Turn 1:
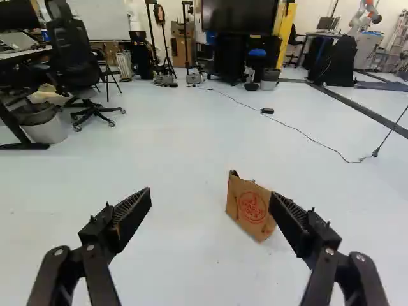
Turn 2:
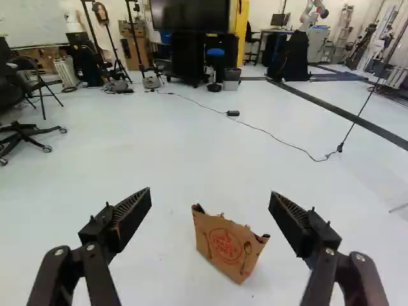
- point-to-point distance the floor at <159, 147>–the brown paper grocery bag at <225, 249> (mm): 1192
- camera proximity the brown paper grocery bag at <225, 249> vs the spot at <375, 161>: brown paper grocery bag at <225, 249>
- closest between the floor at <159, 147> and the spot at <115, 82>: floor at <159, 147>
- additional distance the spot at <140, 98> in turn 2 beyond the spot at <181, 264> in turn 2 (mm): 1839
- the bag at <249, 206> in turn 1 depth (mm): 918
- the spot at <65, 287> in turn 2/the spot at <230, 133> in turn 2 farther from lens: spot at <230, 133> in turn 2
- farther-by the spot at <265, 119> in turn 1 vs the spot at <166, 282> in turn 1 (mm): 1404
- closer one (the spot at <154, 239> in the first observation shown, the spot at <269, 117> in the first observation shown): spot at <154, 239> in the first observation shown
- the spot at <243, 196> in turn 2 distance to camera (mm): 1178
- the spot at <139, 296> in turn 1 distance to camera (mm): 720
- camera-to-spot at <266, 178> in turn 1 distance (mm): 1323
